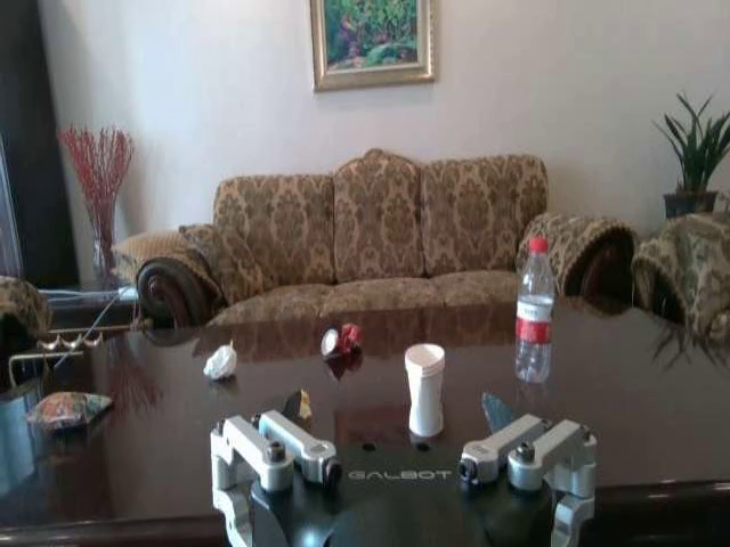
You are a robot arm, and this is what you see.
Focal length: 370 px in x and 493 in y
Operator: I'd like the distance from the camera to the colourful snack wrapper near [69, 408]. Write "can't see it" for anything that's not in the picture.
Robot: 0.66 m.
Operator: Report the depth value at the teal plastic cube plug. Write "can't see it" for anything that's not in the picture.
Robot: can't see it
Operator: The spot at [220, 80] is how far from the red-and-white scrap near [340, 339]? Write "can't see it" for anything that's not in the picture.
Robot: 2.12 m.
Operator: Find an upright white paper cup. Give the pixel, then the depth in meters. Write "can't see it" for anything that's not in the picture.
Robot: [424, 390], 0.54 m
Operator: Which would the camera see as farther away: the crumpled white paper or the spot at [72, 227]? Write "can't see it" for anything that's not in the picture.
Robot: The spot at [72, 227].
